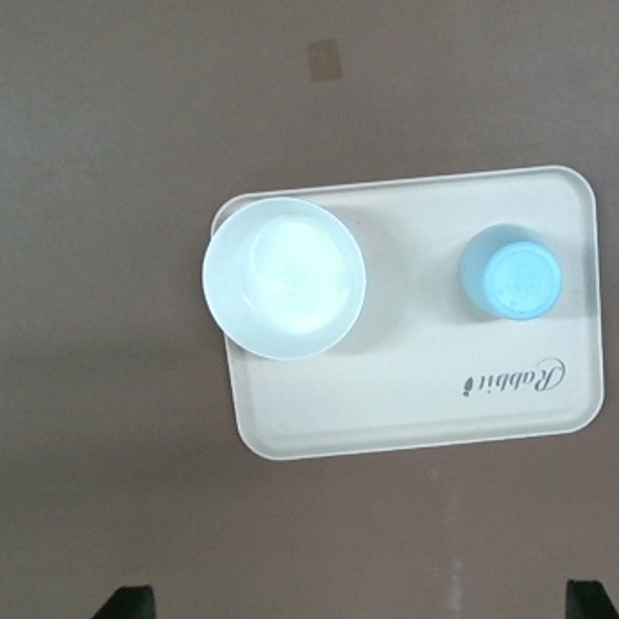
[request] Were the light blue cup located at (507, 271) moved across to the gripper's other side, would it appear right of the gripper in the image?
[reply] no
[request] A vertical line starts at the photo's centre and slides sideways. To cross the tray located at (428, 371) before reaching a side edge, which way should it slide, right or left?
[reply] right
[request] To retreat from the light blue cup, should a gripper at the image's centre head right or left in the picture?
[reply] left
